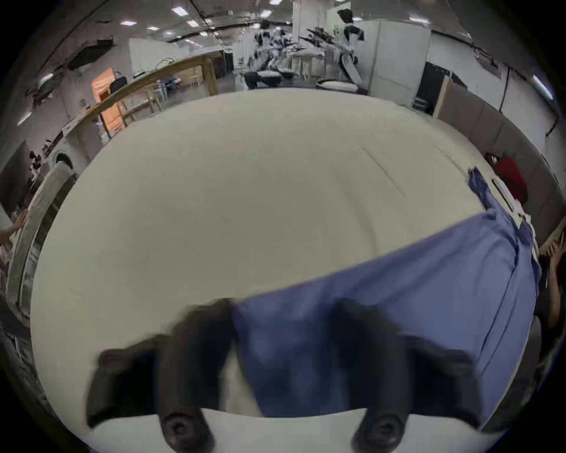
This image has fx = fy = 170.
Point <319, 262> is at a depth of 129mm.
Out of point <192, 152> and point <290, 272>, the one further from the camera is point <192, 152>.
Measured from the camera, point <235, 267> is 127mm away.
